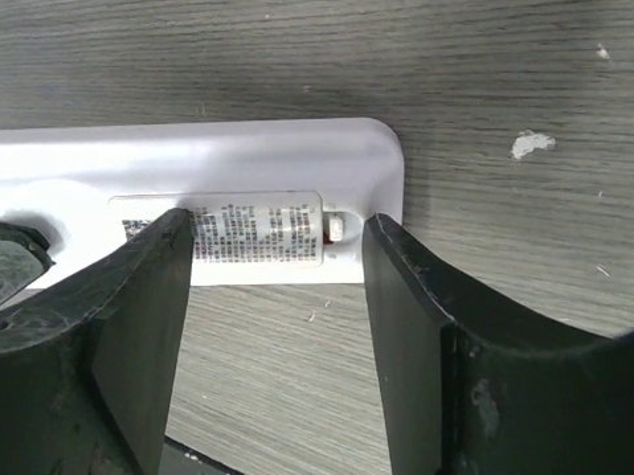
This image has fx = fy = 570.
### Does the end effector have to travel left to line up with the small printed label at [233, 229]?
Yep.

